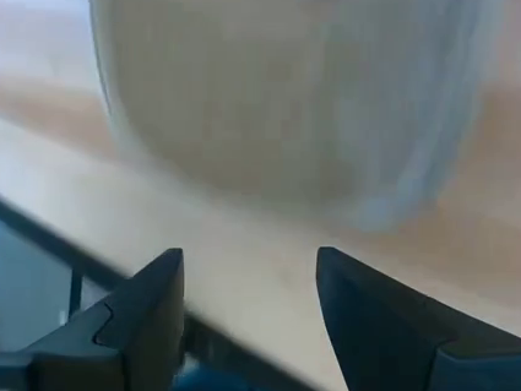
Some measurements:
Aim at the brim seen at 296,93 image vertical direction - up
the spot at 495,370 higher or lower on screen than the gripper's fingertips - lower
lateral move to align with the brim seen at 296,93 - 19 mm right
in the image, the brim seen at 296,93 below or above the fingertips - above
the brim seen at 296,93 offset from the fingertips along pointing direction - 73 mm
